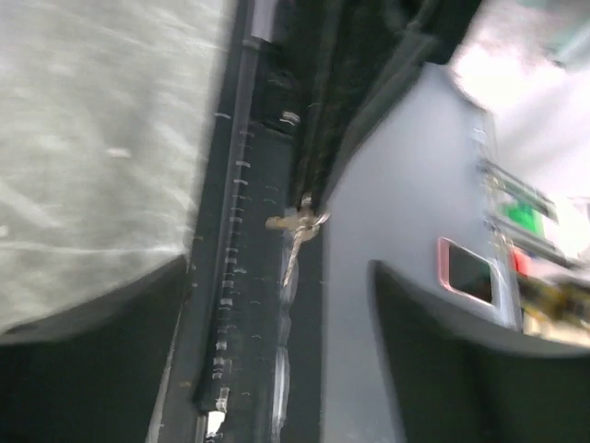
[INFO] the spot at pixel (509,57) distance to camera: 66.1 centimeters
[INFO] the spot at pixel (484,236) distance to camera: 64.3 centimeters
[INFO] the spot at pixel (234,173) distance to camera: 37.5 centimeters
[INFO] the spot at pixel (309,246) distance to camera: 39.9 centimeters
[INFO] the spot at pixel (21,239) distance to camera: 25.4 centimeters
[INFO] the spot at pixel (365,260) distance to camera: 44.6 centimeters
